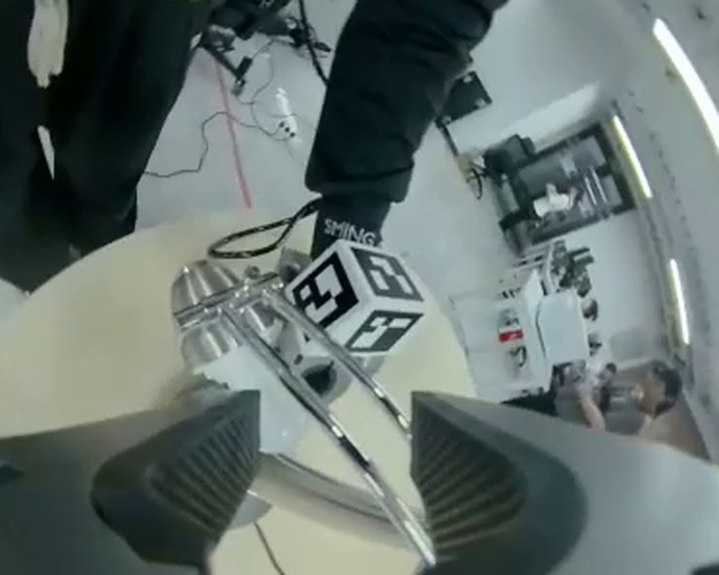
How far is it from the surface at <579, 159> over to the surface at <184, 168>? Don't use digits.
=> six hundred forty-four centimetres
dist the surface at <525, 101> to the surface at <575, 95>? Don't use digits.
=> sixty-eight centimetres
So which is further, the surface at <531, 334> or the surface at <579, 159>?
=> the surface at <579, 159>
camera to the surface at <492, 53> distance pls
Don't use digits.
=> three hundred ten centimetres
